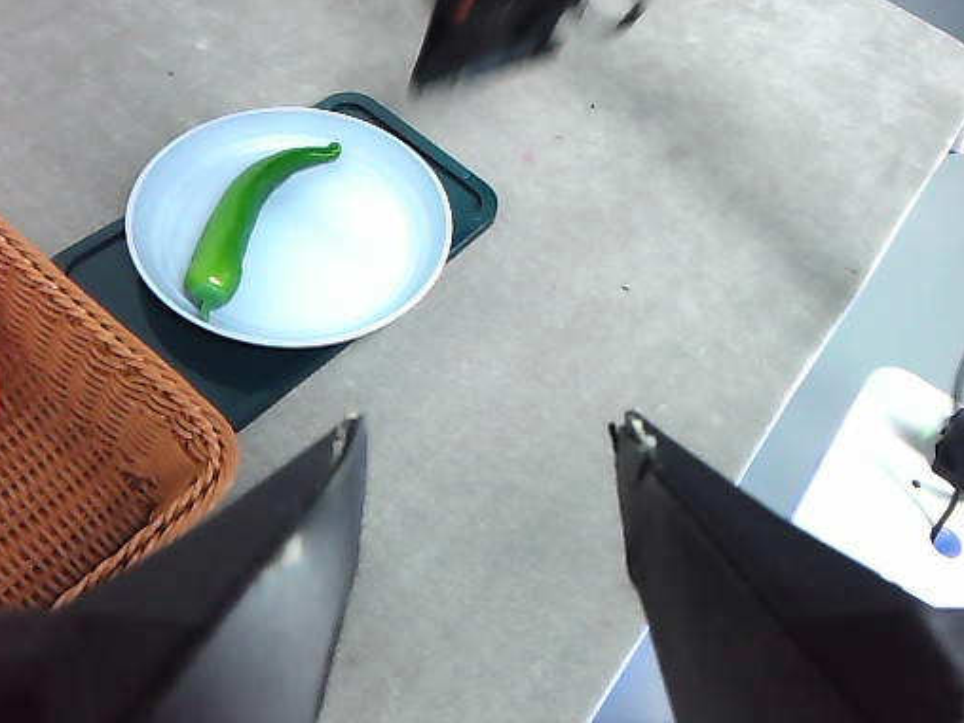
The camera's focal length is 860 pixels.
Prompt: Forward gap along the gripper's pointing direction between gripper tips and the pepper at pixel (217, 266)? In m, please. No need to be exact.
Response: 0.38

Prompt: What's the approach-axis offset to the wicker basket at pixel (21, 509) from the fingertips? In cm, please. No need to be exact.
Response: 25

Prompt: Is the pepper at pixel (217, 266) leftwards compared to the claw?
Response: Yes

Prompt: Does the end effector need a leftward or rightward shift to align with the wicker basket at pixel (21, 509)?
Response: left

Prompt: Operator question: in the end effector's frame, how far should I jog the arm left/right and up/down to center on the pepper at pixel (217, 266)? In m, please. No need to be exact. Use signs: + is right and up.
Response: -0.17, -0.11

